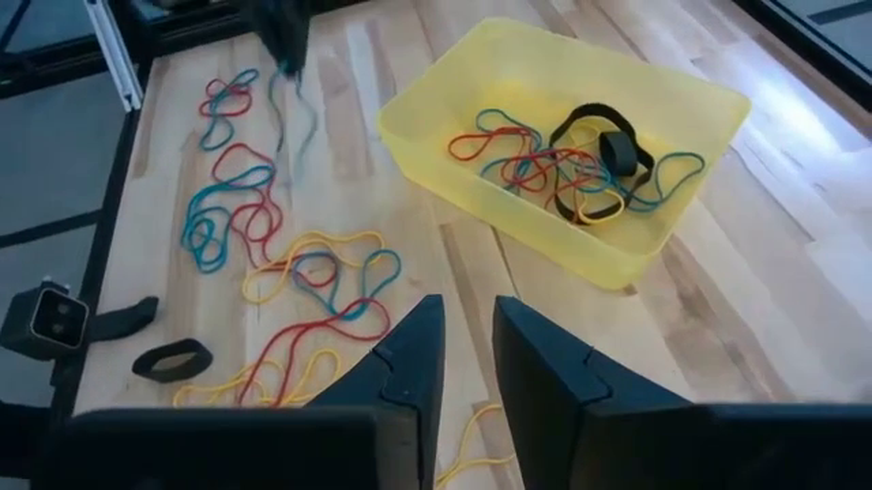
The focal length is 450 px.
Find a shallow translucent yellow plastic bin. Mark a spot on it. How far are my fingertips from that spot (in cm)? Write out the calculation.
Where the fingertips would meet: pixel (478, 317), depth ≈ 10.9 cm
Shallow translucent yellow plastic bin: pixel (515, 68), depth ≈ 48.0 cm
Ahead = object depth - fingertip depth = 48.0 - 10.9 = 37.1 cm
Right of the fingertips ≈ 7.6 cm
Down from the fingertips ≈ -20.7 cm
Straight-line distance = √(ahead² + right² + down²) = √(37.1² + 7.6² + (-20.7)²) = 43.2 cm
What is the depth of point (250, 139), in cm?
49.5
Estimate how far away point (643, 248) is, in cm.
35.4
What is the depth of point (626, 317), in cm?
32.8
